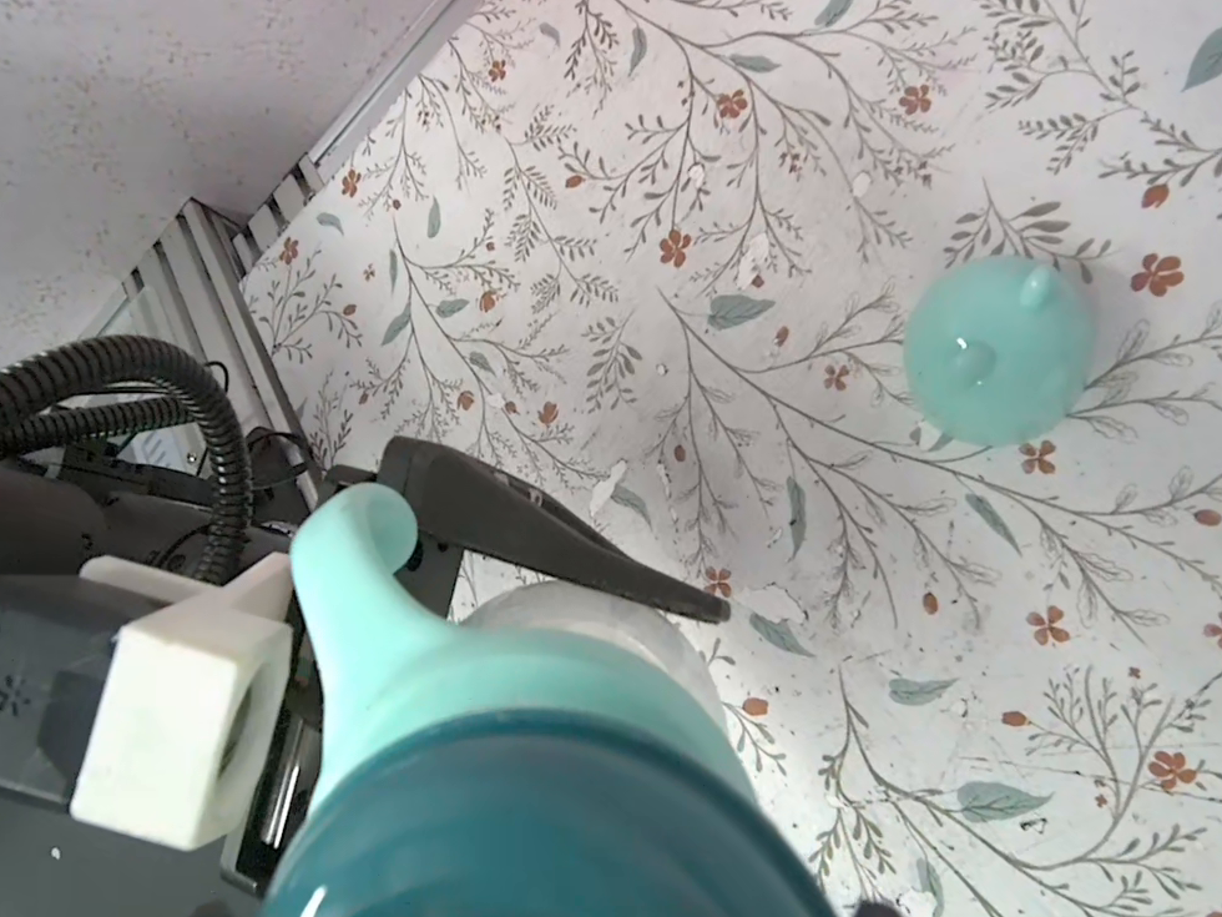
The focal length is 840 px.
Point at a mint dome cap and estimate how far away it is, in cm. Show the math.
Position in the image: (996, 366)
Edges: (986, 257), (1013, 445)
Span in pixels = sqrt((1013 - 986)^2 + (445 - 257)^2) = 190 px
True span ≈ 6.8 cm
Depth = focal length * true span / span in pixels = 840 * 6.8 / 190 = 30.1 cm
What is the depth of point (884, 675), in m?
0.35
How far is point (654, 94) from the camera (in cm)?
46.4
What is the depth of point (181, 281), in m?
0.64
